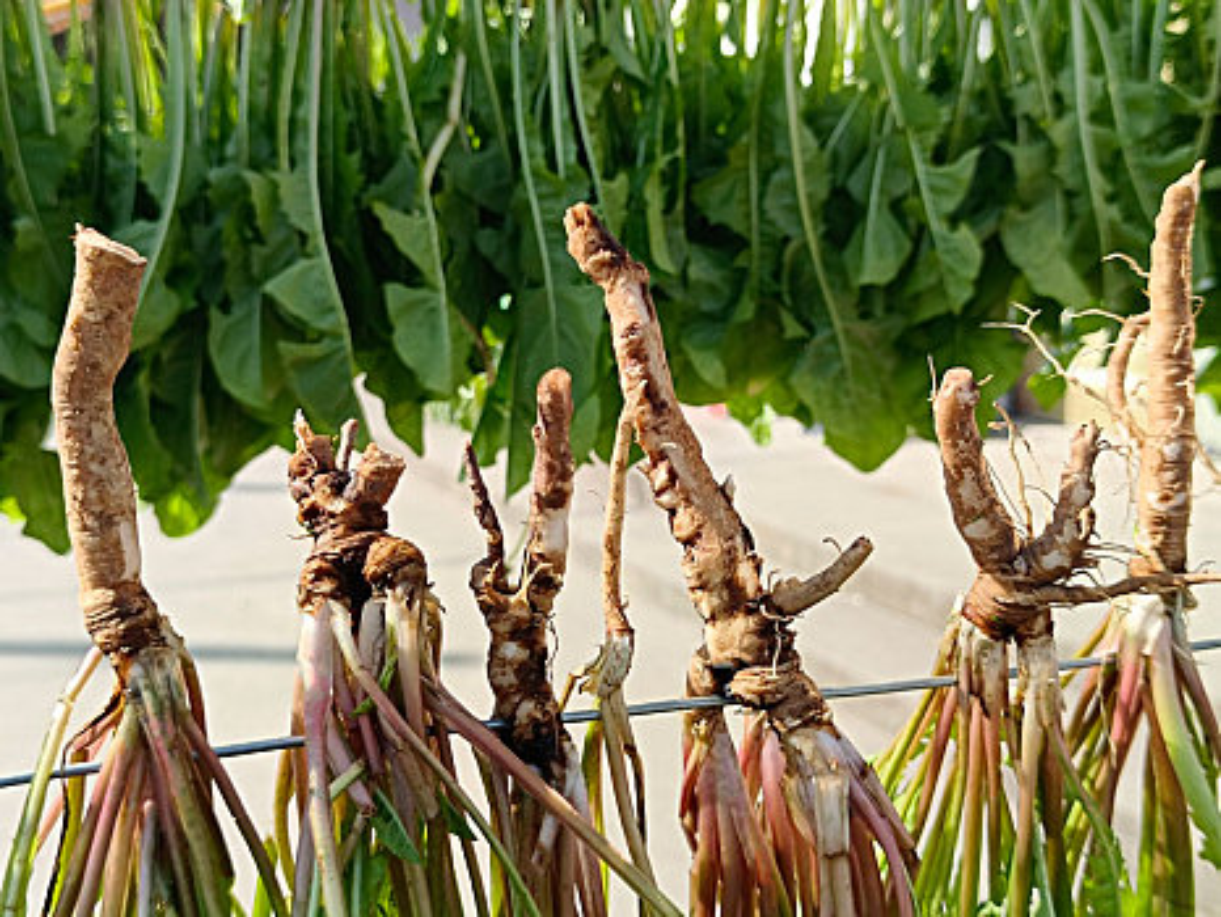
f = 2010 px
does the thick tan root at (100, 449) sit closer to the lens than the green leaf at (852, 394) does yes
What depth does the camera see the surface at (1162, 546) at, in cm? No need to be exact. approx. 49 centimeters
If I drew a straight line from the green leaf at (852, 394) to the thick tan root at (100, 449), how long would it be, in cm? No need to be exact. approx. 33 centimeters
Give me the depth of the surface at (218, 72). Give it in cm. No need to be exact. approx. 68 centimeters
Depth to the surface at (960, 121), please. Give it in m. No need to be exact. approx. 0.70 meters
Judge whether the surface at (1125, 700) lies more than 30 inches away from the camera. no
